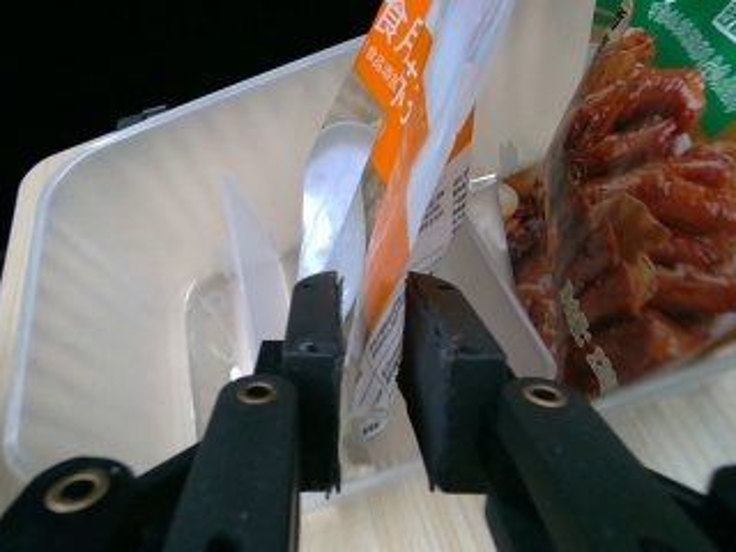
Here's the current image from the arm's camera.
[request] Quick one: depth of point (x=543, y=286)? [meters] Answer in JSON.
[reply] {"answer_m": 0.198}
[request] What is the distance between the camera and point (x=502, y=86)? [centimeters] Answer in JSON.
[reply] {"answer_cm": 22.5}
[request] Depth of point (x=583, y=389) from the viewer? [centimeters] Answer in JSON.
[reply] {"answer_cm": 15.5}
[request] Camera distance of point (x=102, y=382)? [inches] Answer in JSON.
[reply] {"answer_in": 6.8}
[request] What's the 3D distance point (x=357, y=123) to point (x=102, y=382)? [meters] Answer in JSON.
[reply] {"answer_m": 0.130}
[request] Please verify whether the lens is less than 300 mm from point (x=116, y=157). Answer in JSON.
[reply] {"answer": true}
